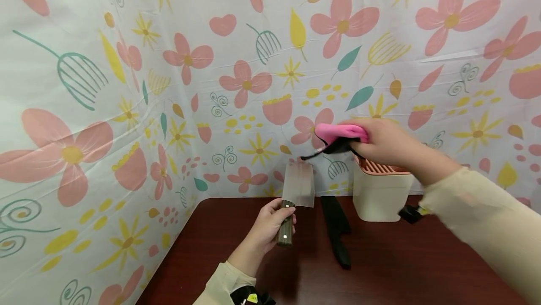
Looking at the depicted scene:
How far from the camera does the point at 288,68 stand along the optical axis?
522 millimetres

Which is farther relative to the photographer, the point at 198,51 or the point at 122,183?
the point at 198,51

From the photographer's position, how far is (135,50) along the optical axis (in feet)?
1.57

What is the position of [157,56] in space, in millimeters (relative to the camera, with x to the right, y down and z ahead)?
(-290, -295, 553)

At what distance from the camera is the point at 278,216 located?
1.373 feet

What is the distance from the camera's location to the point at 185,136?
69.3 centimetres

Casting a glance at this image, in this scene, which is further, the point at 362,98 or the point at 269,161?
the point at 269,161

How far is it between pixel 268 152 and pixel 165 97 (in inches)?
14.55

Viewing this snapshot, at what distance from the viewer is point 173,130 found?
649mm

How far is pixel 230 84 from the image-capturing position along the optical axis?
0.58 meters

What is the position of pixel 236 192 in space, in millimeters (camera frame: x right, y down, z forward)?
(-106, 181, 812)

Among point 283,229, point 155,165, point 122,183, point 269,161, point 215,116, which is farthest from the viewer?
point 269,161

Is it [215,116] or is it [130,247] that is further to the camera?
[215,116]

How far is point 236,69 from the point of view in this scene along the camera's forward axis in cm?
55.8

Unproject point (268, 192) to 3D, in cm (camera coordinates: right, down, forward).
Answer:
(2.2, 17.4, 79.7)

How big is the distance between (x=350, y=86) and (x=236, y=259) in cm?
53.9

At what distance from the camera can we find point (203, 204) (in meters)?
0.82

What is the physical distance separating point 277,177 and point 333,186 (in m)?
0.21

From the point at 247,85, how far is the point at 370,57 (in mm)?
322

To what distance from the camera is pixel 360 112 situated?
56.9 centimetres

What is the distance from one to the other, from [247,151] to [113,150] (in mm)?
399

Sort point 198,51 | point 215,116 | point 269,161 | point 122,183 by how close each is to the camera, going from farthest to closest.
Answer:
1. point 269,161
2. point 215,116
3. point 198,51
4. point 122,183

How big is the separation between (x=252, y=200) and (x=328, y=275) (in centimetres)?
49.3
